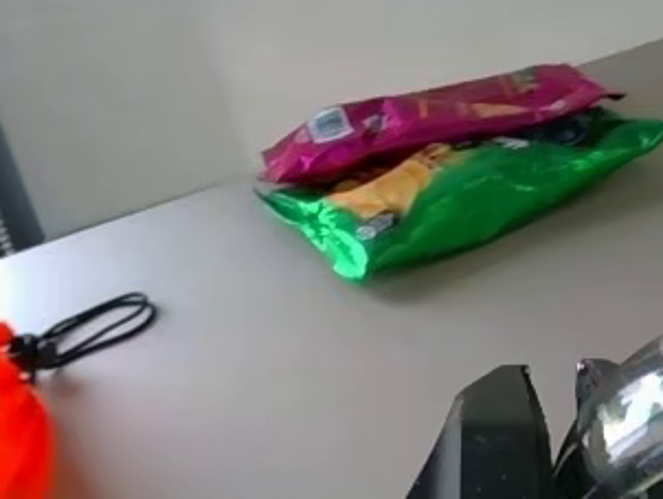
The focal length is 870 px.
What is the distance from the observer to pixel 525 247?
0.40 meters

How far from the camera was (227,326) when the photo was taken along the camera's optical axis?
1.261ft

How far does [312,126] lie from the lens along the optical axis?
1.644 ft

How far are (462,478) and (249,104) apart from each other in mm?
637

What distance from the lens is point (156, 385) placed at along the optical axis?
13.95 inches

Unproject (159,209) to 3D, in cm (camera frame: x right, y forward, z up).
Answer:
(-9.5, 51.1, 2.1)

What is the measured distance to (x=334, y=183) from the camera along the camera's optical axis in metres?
0.48

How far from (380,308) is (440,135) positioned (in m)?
0.13

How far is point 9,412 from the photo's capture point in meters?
0.28

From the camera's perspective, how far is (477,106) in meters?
0.49

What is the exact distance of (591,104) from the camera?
18.87 inches

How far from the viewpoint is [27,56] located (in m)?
0.62

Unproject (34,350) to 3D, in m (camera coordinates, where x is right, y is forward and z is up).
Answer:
(-0.120, 0.372, -0.042)

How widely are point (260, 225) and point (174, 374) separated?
0.13 metres

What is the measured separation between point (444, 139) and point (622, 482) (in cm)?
40.4

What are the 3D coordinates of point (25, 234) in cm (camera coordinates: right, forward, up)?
(-20.8, 63.6, 0.9)
